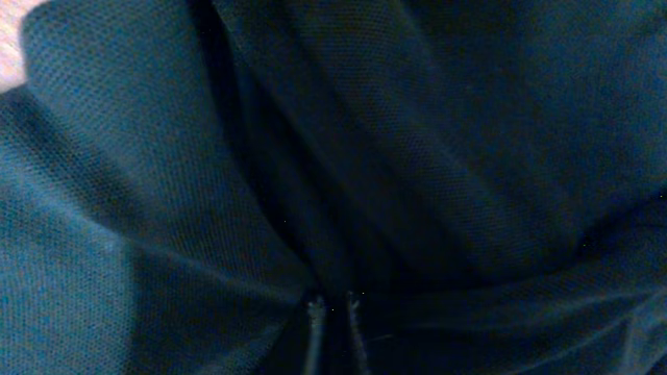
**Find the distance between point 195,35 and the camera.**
7.6 centimetres

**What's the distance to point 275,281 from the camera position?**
9.2 centimetres

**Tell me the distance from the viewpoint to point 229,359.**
9.4 centimetres

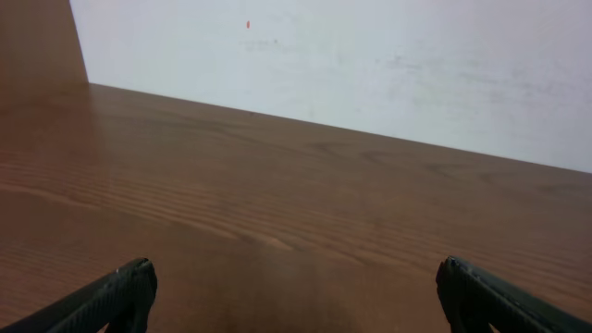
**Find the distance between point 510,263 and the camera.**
34.9 centimetres

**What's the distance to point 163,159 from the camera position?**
43.5 centimetres

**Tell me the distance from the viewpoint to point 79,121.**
49.8 centimetres

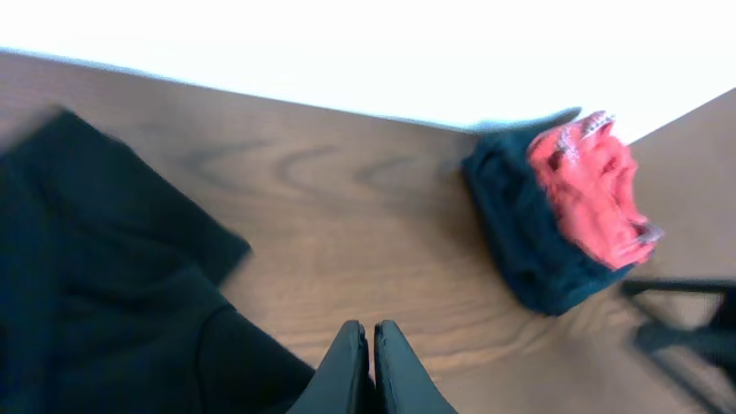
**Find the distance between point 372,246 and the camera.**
43.8 centimetres

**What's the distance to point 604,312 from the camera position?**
62.2 centimetres

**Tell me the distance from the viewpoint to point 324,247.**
40.6 centimetres

